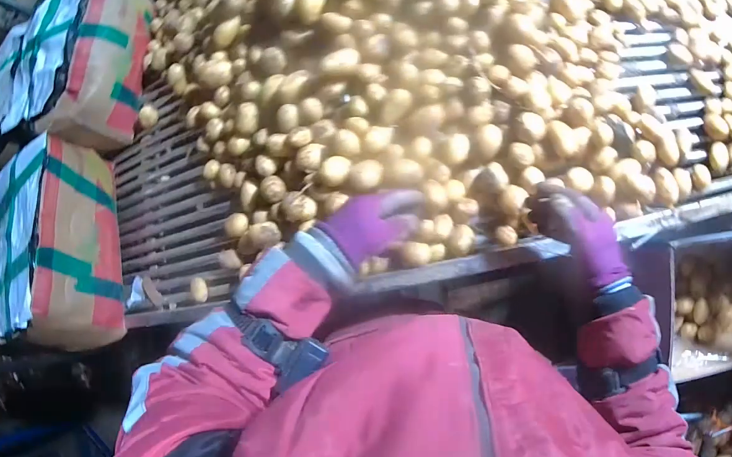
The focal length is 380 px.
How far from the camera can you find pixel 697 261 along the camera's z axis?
0.586 meters

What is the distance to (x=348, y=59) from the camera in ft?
1.689

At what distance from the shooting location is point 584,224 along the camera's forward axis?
362 millimetres

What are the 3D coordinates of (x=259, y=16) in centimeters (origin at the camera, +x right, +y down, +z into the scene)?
(-21.1, -39.8, 62.5)

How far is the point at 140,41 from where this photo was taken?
2.325 ft

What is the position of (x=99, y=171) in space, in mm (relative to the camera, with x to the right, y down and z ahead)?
(-595, -124, 687)

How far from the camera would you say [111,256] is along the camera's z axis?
2.239ft

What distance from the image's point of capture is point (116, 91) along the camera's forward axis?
666 millimetres

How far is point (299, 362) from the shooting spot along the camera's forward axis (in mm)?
367

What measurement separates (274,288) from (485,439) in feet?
0.801

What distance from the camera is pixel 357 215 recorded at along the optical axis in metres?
0.421

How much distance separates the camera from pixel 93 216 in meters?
0.643

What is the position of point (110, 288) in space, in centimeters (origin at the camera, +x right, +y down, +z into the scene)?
(-54.0, 12.0, 66.2)
